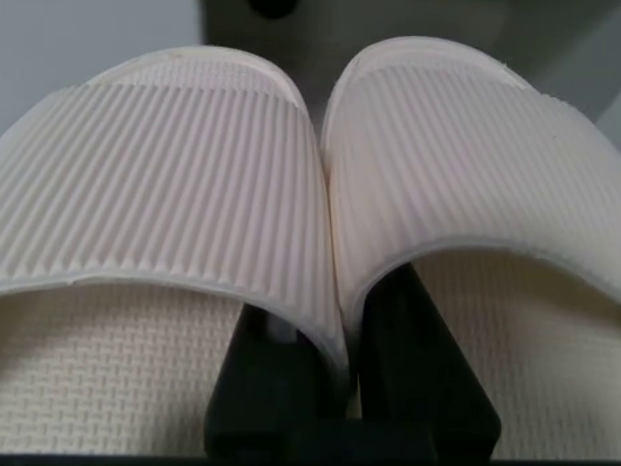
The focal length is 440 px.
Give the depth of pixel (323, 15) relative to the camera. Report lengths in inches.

Looks like 9.8 in.

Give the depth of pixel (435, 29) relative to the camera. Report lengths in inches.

Looks like 9.9 in.

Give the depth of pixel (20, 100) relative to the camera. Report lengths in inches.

Looks like 12.5 in.

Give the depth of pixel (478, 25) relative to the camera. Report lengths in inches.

Looks like 9.9 in.

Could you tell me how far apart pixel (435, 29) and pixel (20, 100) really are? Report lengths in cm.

Approximately 30.2 cm.

